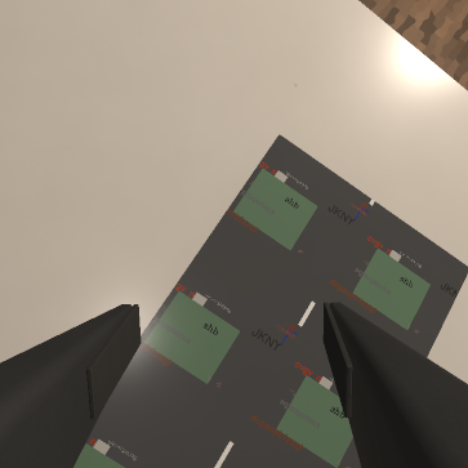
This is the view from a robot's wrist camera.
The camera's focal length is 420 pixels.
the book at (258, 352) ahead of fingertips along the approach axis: 0.126 m
